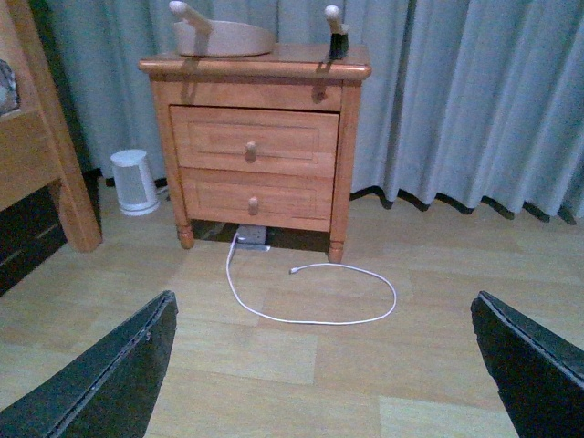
Hey, which is nearer the camera, the socket block seen at (253, 237) or the surface at (107, 311)? Reply in plain English.

The closer one is the surface at (107, 311).

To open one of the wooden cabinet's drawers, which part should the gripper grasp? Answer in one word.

Knob

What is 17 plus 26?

17 plus 26 is 43.

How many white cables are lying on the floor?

There is one white cable on the floor.

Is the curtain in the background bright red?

No, it's blue-grey.

